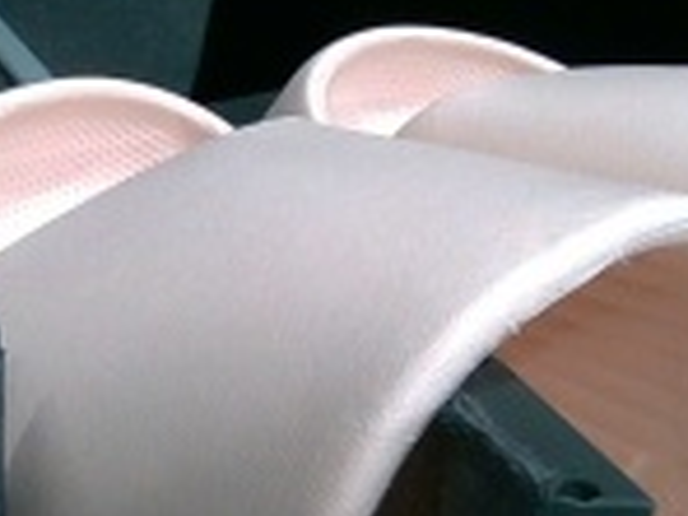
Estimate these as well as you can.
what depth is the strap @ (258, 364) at around 8.3 centimetres
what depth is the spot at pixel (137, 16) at around 230.7 centimetres
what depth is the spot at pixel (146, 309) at around 9.3 centimetres
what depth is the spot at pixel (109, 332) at around 9.3 centimetres
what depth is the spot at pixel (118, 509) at around 8.2 centimetres
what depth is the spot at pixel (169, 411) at around 8.4 centimetres
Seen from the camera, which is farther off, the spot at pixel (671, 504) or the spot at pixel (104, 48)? the spot at pixel (104, 48)
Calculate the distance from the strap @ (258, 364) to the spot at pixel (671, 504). around 6.9 centimetres
